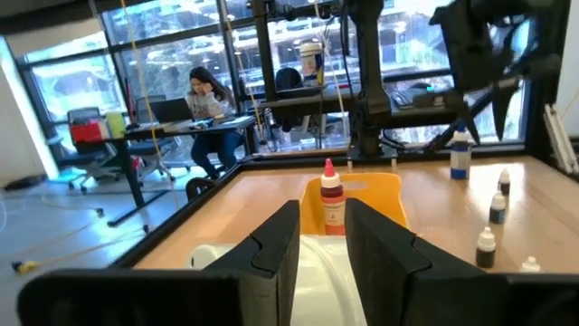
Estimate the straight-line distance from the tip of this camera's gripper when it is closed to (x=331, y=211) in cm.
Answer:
35.4

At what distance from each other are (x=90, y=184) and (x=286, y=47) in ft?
10.076

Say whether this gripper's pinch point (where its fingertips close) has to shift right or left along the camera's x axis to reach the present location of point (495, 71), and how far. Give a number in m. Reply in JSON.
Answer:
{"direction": "right", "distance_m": 0.288}

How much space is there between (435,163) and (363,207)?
0.765m

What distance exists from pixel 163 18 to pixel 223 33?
0.738m

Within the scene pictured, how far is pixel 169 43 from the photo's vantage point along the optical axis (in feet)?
11.273

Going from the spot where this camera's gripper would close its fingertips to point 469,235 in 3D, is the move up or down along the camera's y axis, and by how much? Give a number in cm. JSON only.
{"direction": "down", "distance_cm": 9.1}

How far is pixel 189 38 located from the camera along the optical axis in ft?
11.148

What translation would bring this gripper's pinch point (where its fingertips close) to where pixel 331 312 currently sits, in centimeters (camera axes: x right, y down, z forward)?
(1.1, 6.0, 4.7)

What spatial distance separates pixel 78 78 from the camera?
3.718 m

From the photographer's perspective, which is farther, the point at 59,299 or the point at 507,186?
the point at 507,186

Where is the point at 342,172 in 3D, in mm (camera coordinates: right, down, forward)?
(135, 18, 788)

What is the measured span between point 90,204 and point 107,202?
0.221 meters

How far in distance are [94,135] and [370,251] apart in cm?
288.4

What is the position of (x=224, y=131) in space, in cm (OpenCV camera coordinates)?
(-53.6, -27.2, 232.7)

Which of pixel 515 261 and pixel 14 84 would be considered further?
pixel 14 84

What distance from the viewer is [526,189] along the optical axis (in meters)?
0.576

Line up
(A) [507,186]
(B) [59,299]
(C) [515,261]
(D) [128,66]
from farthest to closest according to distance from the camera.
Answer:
1. (D) [128,66]
2. (A) [507,186]
3. (C) [515,261]
4. (B) [59,299]

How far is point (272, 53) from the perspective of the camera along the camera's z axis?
1.226 meters

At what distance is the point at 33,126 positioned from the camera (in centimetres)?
384.8

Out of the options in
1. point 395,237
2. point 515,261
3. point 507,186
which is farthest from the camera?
point 507,186

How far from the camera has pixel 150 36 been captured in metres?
3.451

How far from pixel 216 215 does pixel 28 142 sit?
181.25 inches

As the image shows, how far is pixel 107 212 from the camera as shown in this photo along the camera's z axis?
9.471ft

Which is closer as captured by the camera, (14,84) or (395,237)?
(395,237)

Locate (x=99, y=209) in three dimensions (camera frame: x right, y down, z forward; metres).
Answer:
(-1.965, 0.445, 2.944)

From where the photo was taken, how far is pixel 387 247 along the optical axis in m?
0.068
